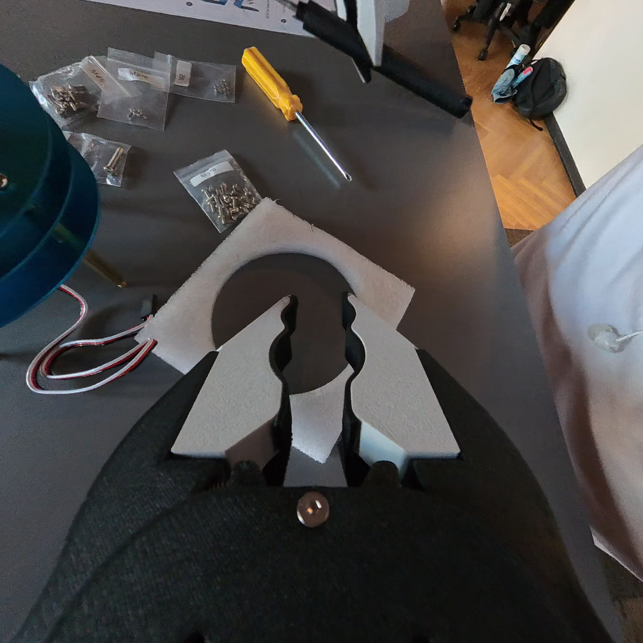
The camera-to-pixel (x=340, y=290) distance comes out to eighteen centimetres.
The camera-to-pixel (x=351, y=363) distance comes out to eleven centimetres.
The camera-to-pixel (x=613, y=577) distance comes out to one hundred nineteen centimetres.
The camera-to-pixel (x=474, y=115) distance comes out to two hundred thirteen centimetres.
